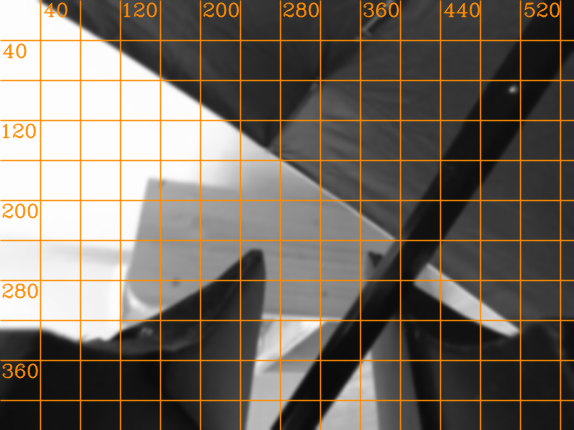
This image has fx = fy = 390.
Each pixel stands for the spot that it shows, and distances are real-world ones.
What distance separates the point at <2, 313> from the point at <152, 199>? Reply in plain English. Around 56.2 centimeters.
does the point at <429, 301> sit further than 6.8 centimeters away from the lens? Yes.
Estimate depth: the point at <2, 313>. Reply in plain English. Looks like 86.2 centimeters.
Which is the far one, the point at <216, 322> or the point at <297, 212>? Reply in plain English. It would be the point at <297, 212>.
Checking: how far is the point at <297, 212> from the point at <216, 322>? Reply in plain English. Roughly 55.9 centimeters in a straight line.
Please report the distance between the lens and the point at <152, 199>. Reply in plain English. The camera is 56.6 centimeters from the point at <152, 199>.
